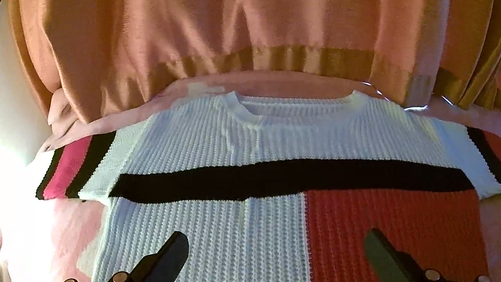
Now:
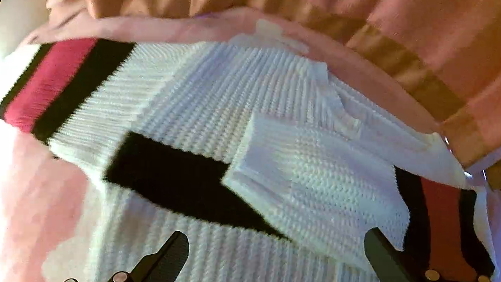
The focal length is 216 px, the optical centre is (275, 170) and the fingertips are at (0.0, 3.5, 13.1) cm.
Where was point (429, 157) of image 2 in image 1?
[352, 113]
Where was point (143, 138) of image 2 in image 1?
[128, 174]
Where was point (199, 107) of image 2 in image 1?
[155, 150]
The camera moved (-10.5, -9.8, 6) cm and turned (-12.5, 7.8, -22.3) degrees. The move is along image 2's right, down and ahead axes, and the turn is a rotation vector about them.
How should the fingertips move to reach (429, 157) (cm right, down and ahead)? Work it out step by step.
Match in image 1: (352, 113)
Lens distortion: too large to triangulate
Depth ~ 25.1 cm
Right of the camera ~ 22.0 cm
Down from the camera ~ -1.8 cm
Offset = (right, down, depth) - fingertips = (22.0, -1.8, 25.1) - (0.0, 3.5, 13.1) = (22.0, -5.3, 12.0) cm
Between the fingers? no
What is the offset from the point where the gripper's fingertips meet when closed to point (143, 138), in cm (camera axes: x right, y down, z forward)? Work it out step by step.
Match in image 1: (128, 174)
Lens distortion: too large to triangulate
Depth ~ 13.9 cm
Right of the camera ~ -9.9 cm
Down from the camera ~ -2.4 cm
Offset = (right, down, depth) - fingertips = (-9.9, -2.4, 13.9) - (0.0, 3.5, 13.1) = (-9.9, -5.9, 0.8) cm
Between the fingers? no
